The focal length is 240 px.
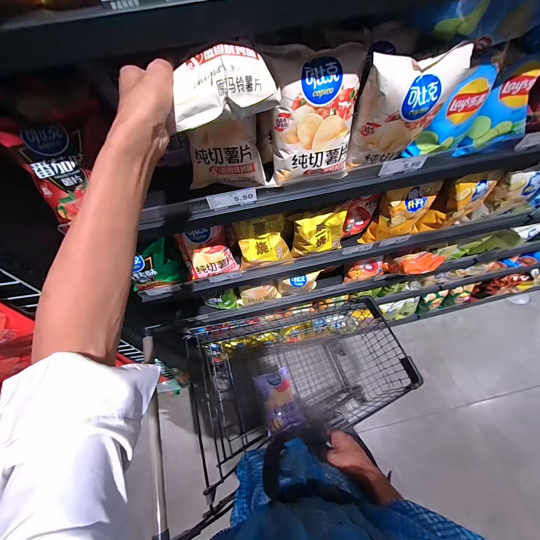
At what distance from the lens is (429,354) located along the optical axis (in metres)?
1.440

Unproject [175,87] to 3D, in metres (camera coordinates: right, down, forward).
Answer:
(-0.106, -0.203, 0.261)

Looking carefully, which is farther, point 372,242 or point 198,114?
point 372,242

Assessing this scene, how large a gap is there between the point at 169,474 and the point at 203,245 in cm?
126.6

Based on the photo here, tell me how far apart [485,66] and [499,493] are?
1.646 meters

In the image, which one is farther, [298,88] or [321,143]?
[321,143]

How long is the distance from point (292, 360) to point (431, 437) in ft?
2.646

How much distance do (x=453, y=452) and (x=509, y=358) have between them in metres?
0.622

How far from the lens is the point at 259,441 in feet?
2.899

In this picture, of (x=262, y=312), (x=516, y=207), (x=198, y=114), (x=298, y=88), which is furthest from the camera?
(x=262, y=312)

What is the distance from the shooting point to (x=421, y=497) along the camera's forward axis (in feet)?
3.747

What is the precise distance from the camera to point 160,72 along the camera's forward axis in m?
0.240

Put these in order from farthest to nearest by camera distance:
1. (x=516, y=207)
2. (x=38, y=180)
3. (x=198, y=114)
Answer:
(x=516, y=207), (x=38, y=180), (x=198, y=114)

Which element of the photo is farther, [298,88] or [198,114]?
[298,88]

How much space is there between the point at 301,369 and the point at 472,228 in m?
0.921

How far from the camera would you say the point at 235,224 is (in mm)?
582

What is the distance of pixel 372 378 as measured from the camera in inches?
38.69

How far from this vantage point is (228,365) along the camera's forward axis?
852mm

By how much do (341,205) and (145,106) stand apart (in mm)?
430

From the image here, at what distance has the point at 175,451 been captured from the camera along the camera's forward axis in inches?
49.60

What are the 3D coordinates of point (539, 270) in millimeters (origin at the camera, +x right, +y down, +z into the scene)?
(1411, 3, 1278)

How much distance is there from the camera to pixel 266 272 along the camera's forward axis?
2.372 ft

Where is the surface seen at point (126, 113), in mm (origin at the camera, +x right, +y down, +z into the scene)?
(-137, -150, 224)
